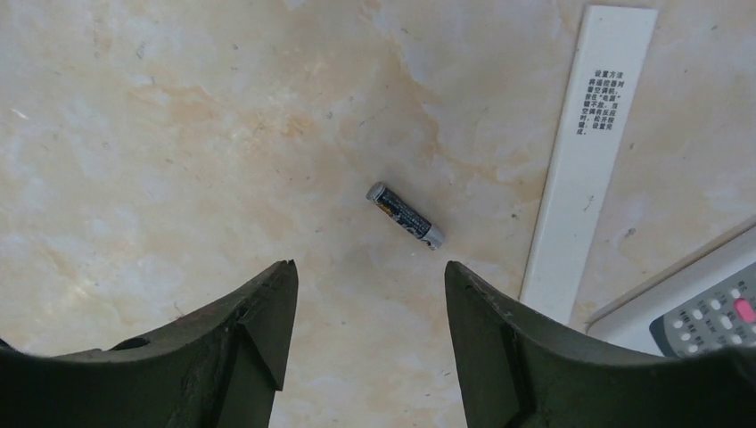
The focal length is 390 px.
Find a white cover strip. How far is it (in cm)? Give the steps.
Location: (588, 160)
Endpoints: (552, 150), (612, 167)
Size in the image = √((612 - 552)² + (167 - 150)²) = 62 px
Real size ≈ 2.9 cm
Distance = focal length × real size / size in the image = 390 × 2.9 / 62 = 18.2 cm
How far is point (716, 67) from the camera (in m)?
0.165
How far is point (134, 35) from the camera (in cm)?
15.9
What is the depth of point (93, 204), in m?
0.186
